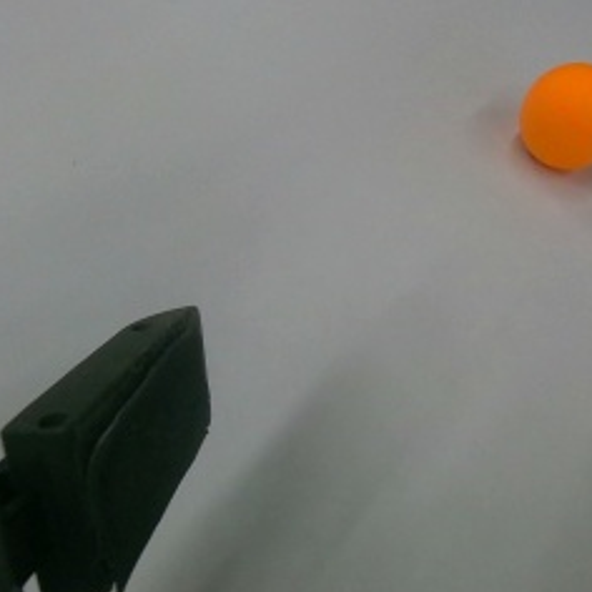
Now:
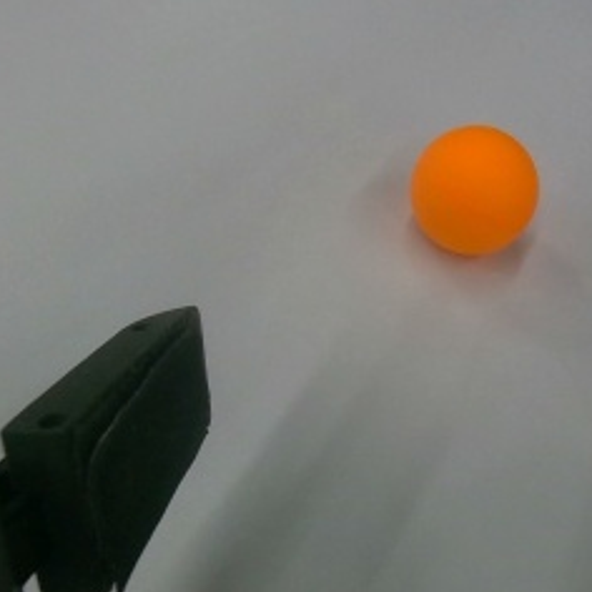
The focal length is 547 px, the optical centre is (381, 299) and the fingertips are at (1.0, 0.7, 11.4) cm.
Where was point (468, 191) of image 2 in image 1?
[574, 110]
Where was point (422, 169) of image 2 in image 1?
[532, 95]
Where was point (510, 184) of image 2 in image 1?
out of view
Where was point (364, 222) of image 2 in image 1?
[476, 138]
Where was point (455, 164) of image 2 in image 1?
[561, 91]
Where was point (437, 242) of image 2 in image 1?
[537, 156]
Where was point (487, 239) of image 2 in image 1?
[583, 152]
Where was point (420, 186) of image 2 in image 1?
[528, 109]
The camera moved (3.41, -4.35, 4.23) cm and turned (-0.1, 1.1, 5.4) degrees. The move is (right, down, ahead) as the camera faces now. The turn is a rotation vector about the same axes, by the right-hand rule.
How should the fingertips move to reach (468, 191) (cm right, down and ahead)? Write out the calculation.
Match in image 1: (574, 110)
Lens distortion: small
Without the rotation = (574, 110) rotated by (0.1, -1.1, -5.4) degrees = (544, 93)
Shift in y = 93 - 191 = -98 px
Pixels from centre = 93 - 299 = -206 px
Depth = (focal length × move down - pixels from centre × move ahead) / shift = (547 × (-4.35) - (-206) × 4.23) / (-98) = (-2379.45 - (-871.38)) / (-98) = -1508.07 / (-98) = 15.4 cm
Right of the camera = (x - centre x) × depth / focal length = (468 - 381) × 15.4 / 547 = 2.4 cm
Down from the camera = (y - centre y) × depth / focal length = (191 - 299) × 15.4 / 547 = -3.0 cm
Offset = (right, down, depth) - fingertips = (2.4, -3.0, 15.4) - (1.0, 0.7, 11.4) = (1.4, -3.7, 4.0) cm
Between the fingers? no
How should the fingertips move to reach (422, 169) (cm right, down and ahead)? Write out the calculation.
Match in image 1: (532, 95)
Lens distortion: small
Without the rotation = (532, 95) rotated by (0.1, -1.1, -5.4) degrees = (501, 82)
Shift in y = 82 - 169 = -87 px
Pixels from centre = 82 - 299 = -217 px
Depth = (focal length × move down - pixels from centre × move ahead) / shift = (547 × (-4.35) - (-217) × 4.23) / (-87) = (-2379.45 - (-917.91)) / (-87) = -1461.54 / (-87) = 16.8 cm
Right of the camera = (x - centre x) × depth / focal length = (422 - 381) × 16.8 / 547 = 1.3 cm
Down from the camera = (y - centre y) × depth / focal length = (169 - 299) × 16.8 / 547 = -4.0 cm
Offset = (right, down, depth) - fingertips = (1.3, -4.0, 16.8) - (1.0, 0.7, 11.4) = (0.3, -4.7, 5.4) cm
Between the fingers? no
